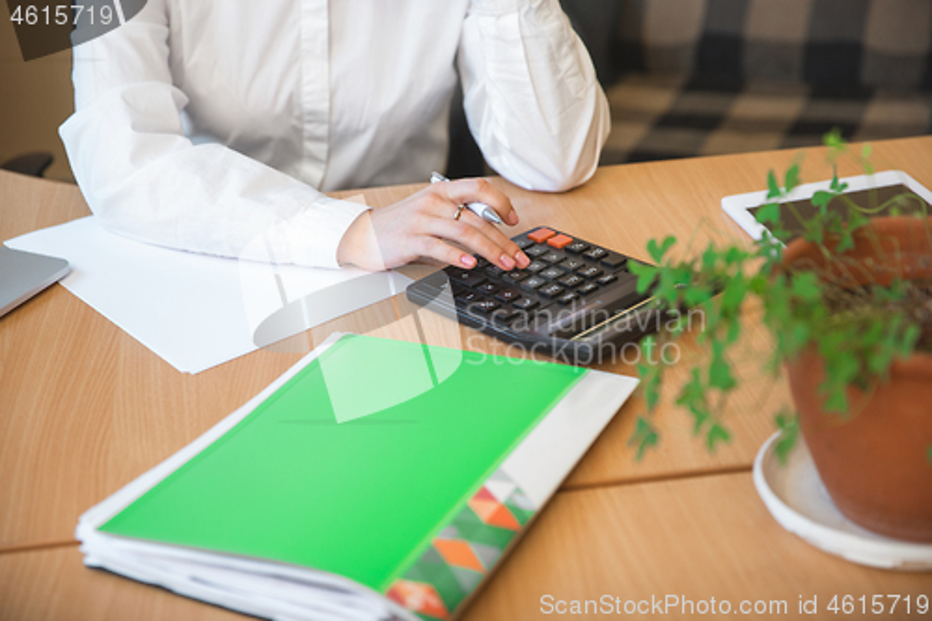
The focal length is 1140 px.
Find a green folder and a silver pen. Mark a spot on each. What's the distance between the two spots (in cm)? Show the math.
Green folder: at (362, 467), depth ≈ 70.3 cm
Silver pen: at (474, 207), depth ≈ 95.5 cm
Gap in the image plane ≈ 19.5 cm
Depth gap = 95.5 − 70.3 = 25.2 cm
Total distance = √(gap in the image plane² + depth gap²) = √(19.5² + 25.2²) = 31.9 cm
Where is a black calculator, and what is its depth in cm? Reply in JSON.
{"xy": [548, 299], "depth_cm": 83.6}
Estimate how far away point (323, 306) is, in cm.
88.5
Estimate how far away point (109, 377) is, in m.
0.809
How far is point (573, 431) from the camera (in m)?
0.722
